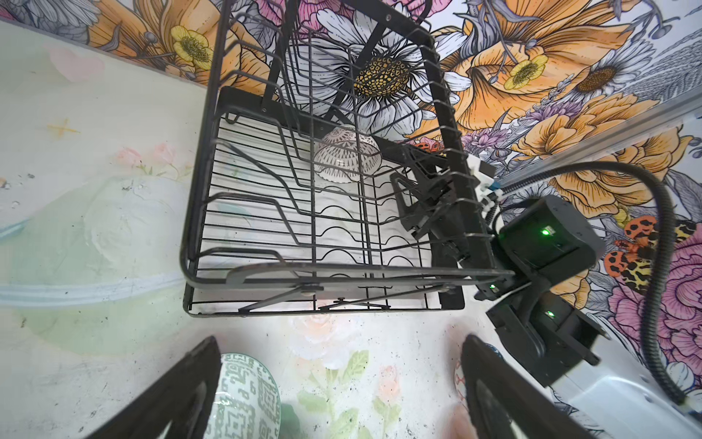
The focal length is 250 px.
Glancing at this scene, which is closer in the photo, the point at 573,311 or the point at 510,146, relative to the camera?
the point at 573,311

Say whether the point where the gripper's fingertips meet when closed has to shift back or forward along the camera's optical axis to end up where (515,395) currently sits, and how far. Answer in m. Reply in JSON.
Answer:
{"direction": "back", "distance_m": 0.023}

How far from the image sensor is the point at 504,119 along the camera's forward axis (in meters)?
0.528

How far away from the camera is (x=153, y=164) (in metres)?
0.328

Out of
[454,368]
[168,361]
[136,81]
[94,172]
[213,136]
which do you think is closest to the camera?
[213,136]

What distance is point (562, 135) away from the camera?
584mm

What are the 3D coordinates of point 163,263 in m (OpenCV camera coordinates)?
(-0.215, 0.059, 0.297)

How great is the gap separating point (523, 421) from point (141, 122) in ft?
1.496

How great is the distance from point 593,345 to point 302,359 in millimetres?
317

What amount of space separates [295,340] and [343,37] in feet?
1.346

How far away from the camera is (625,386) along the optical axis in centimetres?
20.9

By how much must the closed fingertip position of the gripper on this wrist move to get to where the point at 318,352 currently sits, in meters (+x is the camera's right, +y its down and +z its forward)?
(-0.033, 0.134, 0.253)

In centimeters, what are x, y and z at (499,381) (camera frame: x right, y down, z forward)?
(4.9, 5.0, 7.7)

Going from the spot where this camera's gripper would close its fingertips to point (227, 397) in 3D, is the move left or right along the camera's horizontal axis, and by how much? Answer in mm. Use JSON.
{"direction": "left", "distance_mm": 127}

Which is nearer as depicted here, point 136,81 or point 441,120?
point 441,120

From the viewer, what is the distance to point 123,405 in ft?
0.799

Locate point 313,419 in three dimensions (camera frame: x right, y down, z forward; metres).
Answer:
(-0.037, 0.251, 0.318)

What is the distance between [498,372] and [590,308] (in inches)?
29.39

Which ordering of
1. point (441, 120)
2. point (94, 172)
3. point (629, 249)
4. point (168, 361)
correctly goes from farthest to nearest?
point (629, 249) → point (94, 172) → point (168, 361) → point (441, 120)

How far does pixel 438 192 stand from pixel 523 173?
0.587 m

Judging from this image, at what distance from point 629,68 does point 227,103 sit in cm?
67.6

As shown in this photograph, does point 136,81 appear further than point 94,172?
Yes

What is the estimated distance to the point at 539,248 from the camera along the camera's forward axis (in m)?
0.234

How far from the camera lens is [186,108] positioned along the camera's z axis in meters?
0.375

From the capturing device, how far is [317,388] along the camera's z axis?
0.332 meters

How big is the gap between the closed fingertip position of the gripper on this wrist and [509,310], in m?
0.238

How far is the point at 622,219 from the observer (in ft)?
1.801
